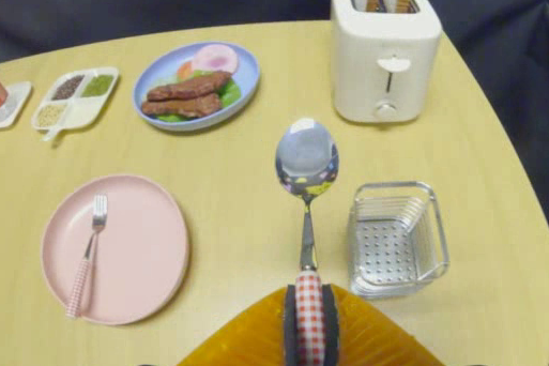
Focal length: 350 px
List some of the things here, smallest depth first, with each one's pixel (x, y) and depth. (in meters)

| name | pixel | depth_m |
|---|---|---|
| pink plate | [140, 254] | 0.327 |
| wire metal basket | [397, 243] | 0.336 |
| grilled meat | [206, 105] | 0.450 |
| grilled meat | [198, 87] | 0.468 |
| blue plate | [163, 70] | 0.531 |

